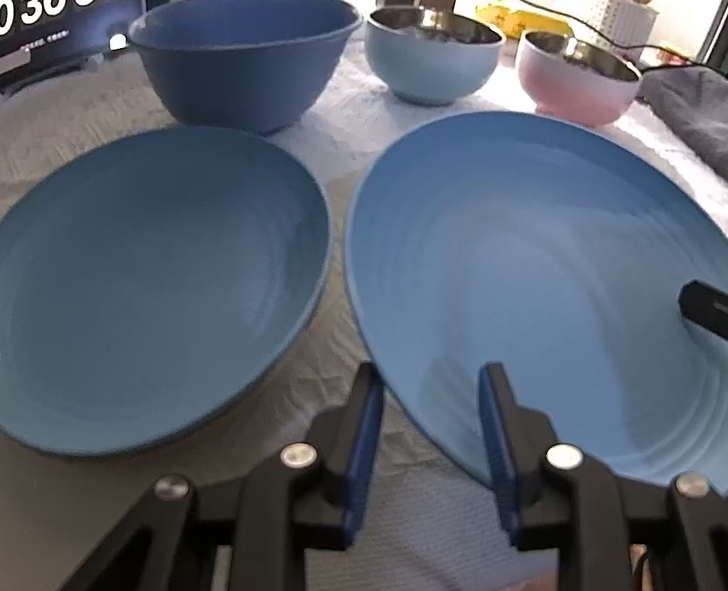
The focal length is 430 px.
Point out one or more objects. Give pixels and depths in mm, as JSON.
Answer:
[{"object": "light blue plate", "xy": [543, 266], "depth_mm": 171}]

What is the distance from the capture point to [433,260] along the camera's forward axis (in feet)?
0.527

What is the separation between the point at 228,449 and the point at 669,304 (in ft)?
0.650

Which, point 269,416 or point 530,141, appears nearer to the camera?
point 269,416

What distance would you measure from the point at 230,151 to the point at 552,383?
0.199 m

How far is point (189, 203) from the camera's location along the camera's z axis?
0.219 m

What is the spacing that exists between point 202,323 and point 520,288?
0.440ft

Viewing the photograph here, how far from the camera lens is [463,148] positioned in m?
0.186

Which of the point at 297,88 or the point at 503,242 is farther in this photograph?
the point at 297,88

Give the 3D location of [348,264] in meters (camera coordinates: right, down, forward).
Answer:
(-0.005, -0.009, 0.128)

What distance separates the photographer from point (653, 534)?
5.9cm

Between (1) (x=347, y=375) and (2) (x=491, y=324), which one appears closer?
(2) (x=491, y=324)

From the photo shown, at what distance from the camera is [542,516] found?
66mm

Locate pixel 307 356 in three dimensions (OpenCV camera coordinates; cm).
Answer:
(-2.4, 2.6, 18.0)

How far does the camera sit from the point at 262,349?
0.161 metres

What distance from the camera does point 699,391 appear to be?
0.131 metres

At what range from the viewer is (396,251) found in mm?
153
